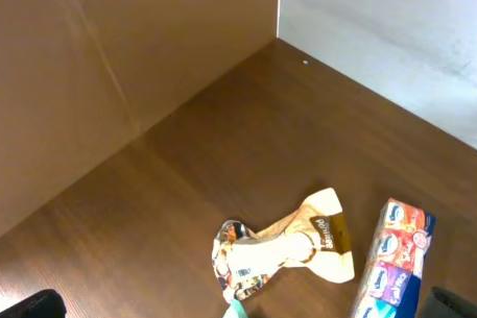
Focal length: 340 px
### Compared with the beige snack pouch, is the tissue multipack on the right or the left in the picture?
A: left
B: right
B

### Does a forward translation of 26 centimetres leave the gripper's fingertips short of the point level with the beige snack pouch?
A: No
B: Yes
B

